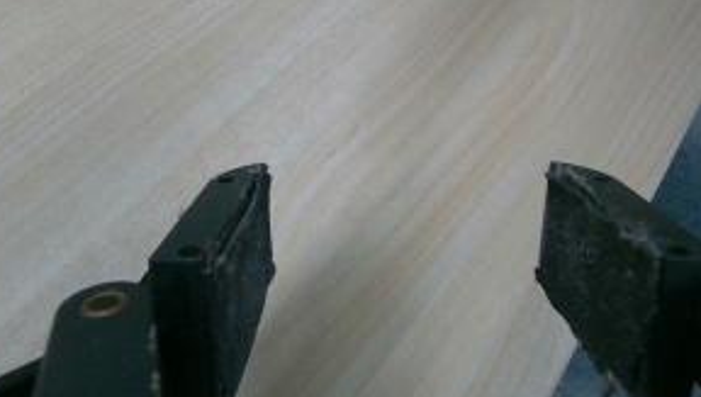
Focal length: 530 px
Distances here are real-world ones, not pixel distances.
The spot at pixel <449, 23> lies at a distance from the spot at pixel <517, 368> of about 0.109 m.
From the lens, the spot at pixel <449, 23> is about 0.173 m away.
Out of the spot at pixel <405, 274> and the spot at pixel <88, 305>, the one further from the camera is the spot at pixel <405, 274>.
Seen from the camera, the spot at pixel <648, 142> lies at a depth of 0.166 m.
